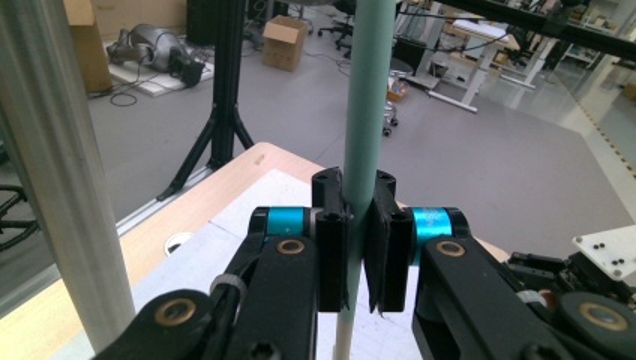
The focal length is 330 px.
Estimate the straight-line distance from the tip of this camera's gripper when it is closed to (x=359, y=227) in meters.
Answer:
0.02

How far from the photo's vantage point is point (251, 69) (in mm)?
2765

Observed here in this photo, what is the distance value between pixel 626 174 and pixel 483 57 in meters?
1.56

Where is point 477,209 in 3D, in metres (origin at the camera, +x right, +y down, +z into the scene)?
(0.916, 0.169, 1.862)

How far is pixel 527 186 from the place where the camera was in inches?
86.28

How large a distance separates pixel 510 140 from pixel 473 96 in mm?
638

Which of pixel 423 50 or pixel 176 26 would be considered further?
pixel 423 50

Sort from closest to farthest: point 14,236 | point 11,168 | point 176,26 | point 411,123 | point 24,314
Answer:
point 24,314 < point 14,236 < point 11,168 < point 411,123 < point 176,26

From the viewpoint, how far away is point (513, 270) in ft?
1.28

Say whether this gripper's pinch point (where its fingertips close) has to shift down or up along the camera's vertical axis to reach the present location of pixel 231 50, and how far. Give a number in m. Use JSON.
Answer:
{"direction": "up", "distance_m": 0.508}

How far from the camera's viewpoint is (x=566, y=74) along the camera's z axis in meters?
5.15

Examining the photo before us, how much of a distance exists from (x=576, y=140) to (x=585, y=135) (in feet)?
0.94

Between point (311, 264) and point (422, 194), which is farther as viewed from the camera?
point (422, 194)

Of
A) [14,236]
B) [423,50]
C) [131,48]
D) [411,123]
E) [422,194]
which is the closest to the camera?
[14,236]

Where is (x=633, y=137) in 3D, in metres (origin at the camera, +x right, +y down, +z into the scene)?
(3.403, -0.458, 3.490)

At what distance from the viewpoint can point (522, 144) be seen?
9.022ft

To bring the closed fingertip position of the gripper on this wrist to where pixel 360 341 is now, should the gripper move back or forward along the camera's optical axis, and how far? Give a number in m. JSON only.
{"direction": "forward", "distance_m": 0.306}

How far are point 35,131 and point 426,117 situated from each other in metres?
2.90

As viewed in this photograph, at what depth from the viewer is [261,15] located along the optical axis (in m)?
3.39

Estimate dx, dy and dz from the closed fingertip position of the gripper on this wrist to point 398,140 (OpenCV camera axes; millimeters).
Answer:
(559, -288, 2201)

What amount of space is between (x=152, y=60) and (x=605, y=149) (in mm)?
4020

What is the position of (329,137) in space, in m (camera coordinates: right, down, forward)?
(0.073, -0.280, 2.152)

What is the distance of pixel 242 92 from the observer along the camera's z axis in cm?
238.7

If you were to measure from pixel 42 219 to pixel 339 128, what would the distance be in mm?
2233

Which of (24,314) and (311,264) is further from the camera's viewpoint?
(24,314)

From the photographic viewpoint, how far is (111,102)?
189.1cm

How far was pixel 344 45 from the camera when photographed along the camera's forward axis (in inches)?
153.07
